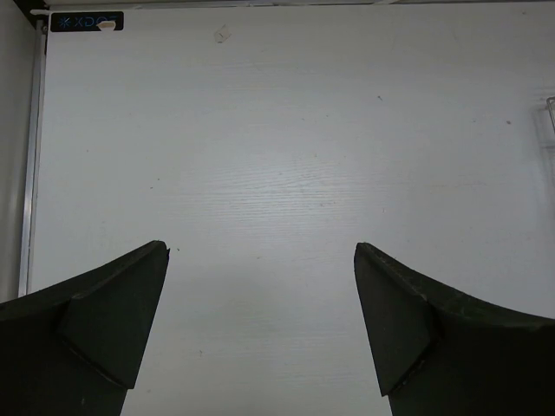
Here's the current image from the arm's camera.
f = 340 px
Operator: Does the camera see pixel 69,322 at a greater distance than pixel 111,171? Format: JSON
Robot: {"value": false}
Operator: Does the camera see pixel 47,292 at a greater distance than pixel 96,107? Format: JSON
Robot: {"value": false}
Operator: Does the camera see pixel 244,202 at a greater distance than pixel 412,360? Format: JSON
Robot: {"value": true}
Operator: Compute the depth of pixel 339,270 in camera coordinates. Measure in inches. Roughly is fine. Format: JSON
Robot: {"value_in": 18}
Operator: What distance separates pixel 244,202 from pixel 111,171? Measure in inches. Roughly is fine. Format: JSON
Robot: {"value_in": 8}
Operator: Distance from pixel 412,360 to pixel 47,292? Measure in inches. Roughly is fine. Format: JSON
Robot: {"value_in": 4}
